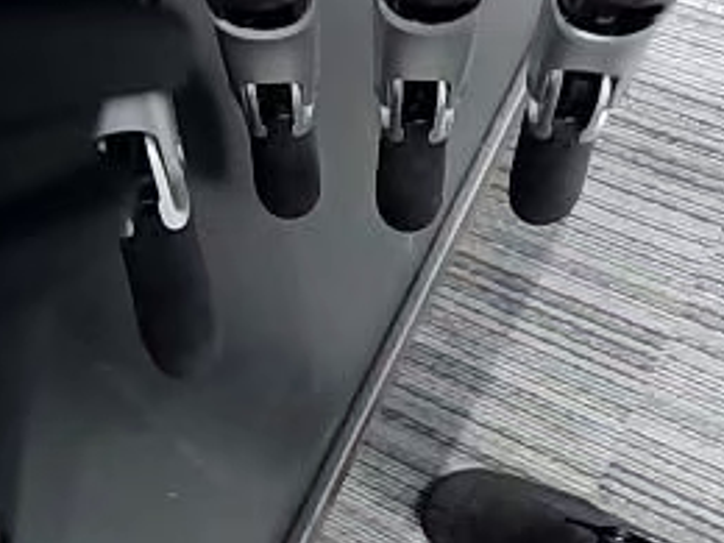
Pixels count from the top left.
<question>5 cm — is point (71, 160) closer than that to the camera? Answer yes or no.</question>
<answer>No.</answer>
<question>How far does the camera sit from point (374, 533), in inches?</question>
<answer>21.7 in from the camera.</answer>
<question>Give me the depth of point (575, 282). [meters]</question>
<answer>It's about 0.581 m away.</answer>
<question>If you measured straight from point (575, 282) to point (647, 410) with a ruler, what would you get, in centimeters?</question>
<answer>9.5 cm</answer>
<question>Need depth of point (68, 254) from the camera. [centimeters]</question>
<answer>About 6.6 cm from the camera.</answer>
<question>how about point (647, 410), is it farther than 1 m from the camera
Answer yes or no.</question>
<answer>No.</answer>
